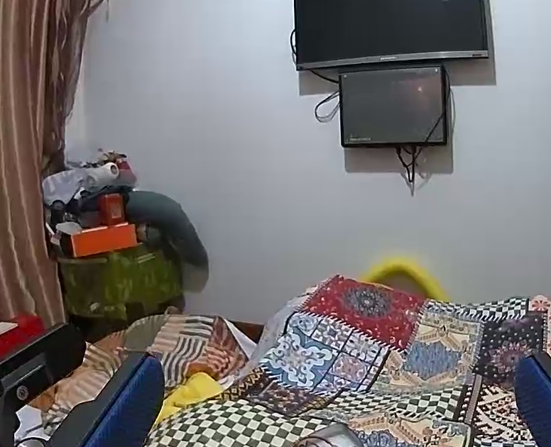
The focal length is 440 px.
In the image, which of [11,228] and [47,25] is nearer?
[11,228]

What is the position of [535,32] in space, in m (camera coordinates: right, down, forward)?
(0.906, -0.702, 1.264)

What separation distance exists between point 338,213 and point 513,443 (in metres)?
1.325

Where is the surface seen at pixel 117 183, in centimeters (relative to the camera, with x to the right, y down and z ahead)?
(-70.4, -17.9, 185.8)

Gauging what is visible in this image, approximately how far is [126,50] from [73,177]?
719 millimetres

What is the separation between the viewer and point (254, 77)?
180.2 cm

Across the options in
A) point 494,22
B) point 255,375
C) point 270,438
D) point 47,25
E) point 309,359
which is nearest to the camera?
point 270,438

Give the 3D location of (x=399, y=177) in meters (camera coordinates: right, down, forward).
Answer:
(0.463, -0.175, 1.603)

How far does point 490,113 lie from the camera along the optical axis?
1401 mm

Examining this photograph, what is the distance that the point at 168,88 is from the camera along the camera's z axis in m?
2.013

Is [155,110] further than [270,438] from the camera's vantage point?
Yes

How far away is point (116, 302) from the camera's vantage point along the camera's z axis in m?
1.736

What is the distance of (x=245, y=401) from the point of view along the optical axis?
617 mm

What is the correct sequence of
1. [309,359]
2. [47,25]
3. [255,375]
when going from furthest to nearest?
[47,25] > [309,359] > [255,375]

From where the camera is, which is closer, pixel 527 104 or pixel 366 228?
pixel 527 104

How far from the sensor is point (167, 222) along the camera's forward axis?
1.881 metres

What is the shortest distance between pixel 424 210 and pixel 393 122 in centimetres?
35.3

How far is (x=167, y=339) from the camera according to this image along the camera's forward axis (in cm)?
131.0

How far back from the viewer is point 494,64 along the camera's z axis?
4.462 ft

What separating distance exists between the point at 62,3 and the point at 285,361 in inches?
88.63

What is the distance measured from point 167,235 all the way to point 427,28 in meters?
1.363

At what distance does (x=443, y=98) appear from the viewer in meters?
1.406

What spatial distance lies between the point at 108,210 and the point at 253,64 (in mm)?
855
